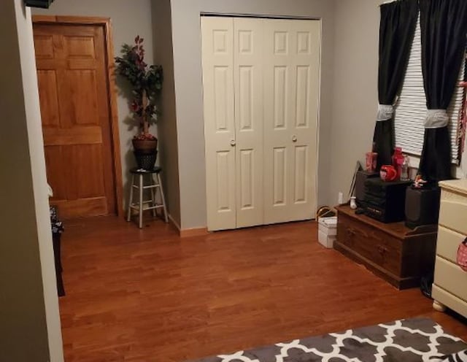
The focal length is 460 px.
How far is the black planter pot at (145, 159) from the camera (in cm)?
461.3
